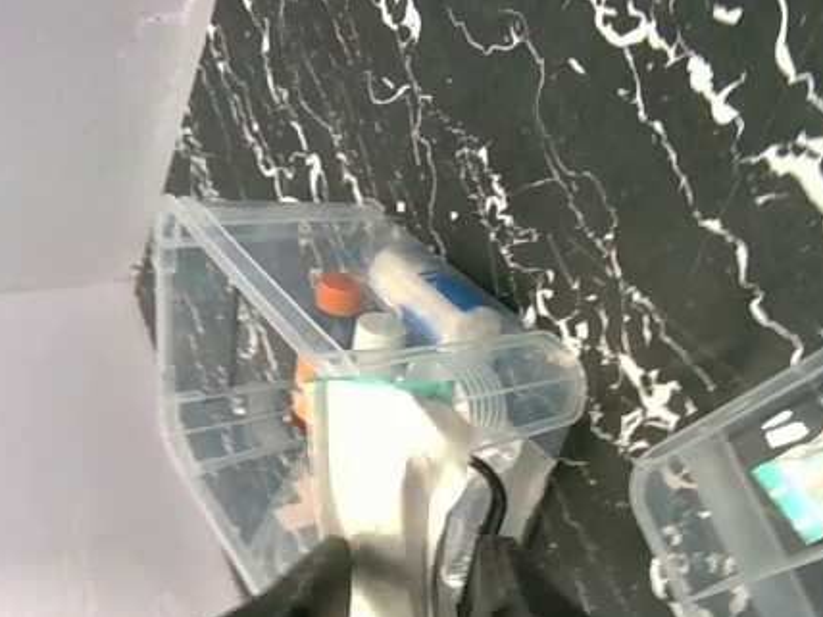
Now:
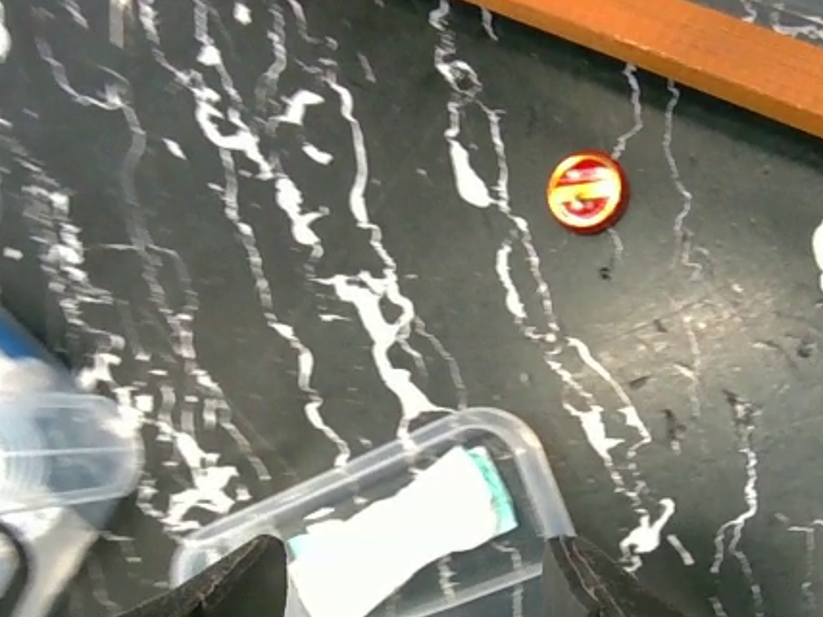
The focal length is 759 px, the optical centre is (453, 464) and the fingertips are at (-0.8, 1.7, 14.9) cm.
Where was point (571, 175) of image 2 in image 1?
out of view
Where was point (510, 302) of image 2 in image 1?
out of view
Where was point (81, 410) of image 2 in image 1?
[530, 347]
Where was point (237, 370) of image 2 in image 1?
[668, 279]
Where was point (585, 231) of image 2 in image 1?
out of view
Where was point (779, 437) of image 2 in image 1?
out of view
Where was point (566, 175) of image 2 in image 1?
out of view
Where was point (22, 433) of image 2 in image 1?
[483, 376]
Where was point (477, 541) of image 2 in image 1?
out of view
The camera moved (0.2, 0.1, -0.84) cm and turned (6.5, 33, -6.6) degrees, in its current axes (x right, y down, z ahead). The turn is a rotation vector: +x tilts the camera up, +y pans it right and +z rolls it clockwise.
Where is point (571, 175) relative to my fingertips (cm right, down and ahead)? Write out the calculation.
Match in image 1: out of view, so can't triangulate
Depth ~ 24.7 cm
Right of the camera = (x - centre x) * depth / focal length = (571 - 453) * 24.7 / 759 = 3.8 cm
Down from the camera = (y - centre y) * depth / focal length = (175 - 464) * 24.7 / 759 = -9.4 cm
Offset = (right, down, depth) - fingertips = (3.8, -9.4, 24.7) - (-0.8, 1.7, 14.9) = (4.6, -11.1, 9.8) cm
Between the fingers? no
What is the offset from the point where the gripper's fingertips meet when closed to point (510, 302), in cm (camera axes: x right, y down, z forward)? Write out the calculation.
Match in image 1: out of view, so can't triangulate
Depth ~ 26.6 cm
Right of the camera = (x - centre x) * depth / focal length = (510 - 453) * 26.6 / 759 = 2.0 cm
Down from the camera = (y - centre y) * depth / focal length = (302 - 464) * 26.6 / 759 = -5.7 cm
Offset = (right, down, depth) - fingertips = (2.0, -5.7, 26.6) - (-0.8, 1.7, 14.9) = (2.8, -7.4, 11.7) cm
Between the fingers? no
